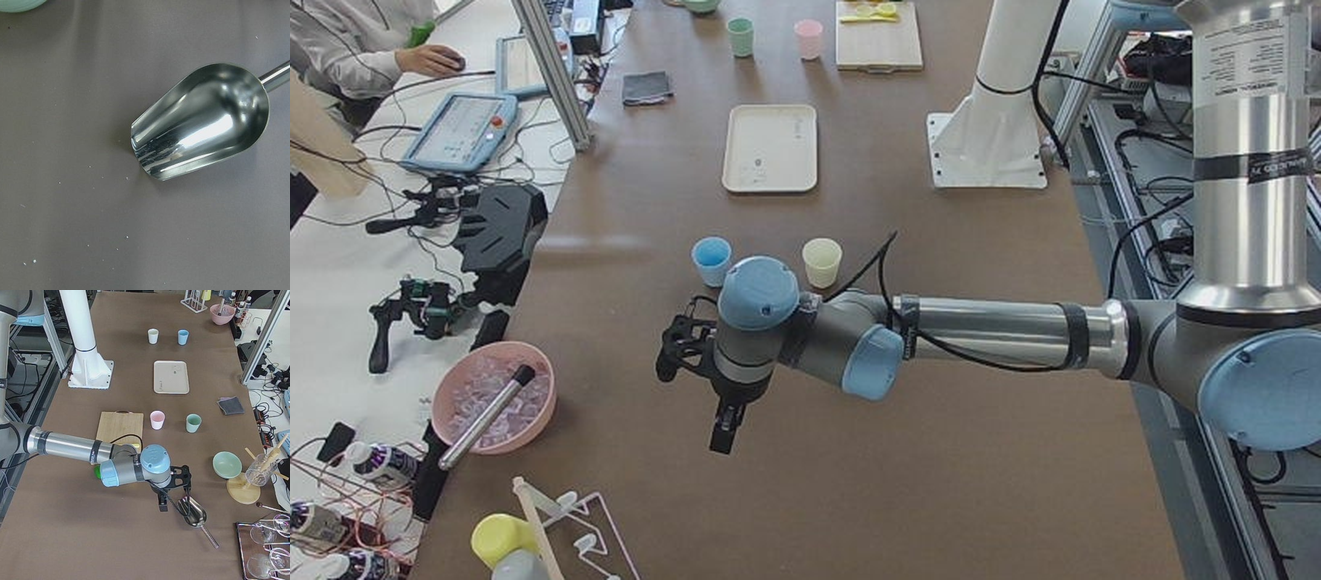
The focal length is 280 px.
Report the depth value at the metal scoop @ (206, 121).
Roughly 289 mm.

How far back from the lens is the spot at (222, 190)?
Roughly 305 mm.

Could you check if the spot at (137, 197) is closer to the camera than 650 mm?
Yes.

